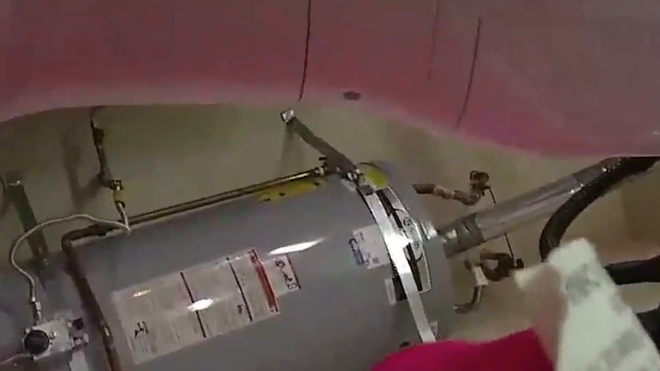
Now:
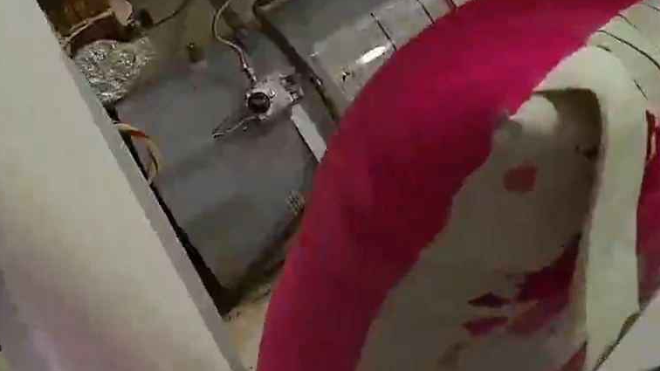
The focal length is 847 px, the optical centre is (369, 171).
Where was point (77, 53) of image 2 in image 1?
out of view
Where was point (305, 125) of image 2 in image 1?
out of view
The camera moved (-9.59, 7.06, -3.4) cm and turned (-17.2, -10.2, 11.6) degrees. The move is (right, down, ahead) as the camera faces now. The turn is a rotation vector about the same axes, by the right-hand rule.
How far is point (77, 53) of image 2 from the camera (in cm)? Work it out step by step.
In image 1: out of view, so can't triangulate
Estimated depth ≈ 205.8 cm
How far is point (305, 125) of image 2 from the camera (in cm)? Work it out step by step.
In image 1: out of view, so can't triangulate
Estimated depth ≈ 209.1 cm
